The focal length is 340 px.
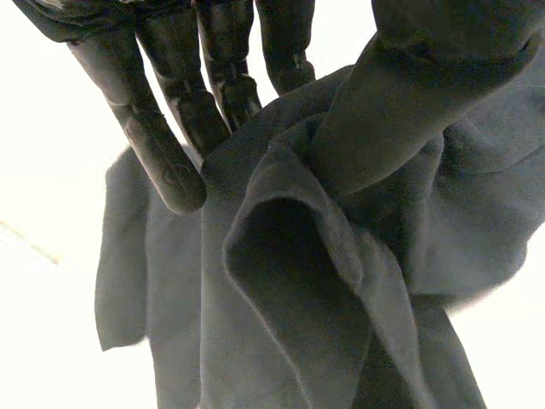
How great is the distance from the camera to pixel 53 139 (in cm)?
64.1

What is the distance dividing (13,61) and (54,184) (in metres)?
0.23

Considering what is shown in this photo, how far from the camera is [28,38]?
57.5cm

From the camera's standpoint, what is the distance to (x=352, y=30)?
78.8 centimetres

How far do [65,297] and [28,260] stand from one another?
0.18 meters

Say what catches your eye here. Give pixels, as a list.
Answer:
- cloth (298, 281)

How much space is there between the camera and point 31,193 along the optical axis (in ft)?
2.17

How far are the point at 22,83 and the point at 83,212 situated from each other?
0.26m

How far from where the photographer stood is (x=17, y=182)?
0.64 meters

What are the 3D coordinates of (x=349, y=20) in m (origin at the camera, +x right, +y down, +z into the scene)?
(0.179, -0.437, 0.778)

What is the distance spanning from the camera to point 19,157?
24.82 inches

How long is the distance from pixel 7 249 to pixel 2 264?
0.112 feet

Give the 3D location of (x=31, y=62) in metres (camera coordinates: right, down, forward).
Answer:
(-0.429, -0.257, 0.587)

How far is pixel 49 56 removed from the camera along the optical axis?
59.4 cm

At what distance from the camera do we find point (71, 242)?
719 millimetres
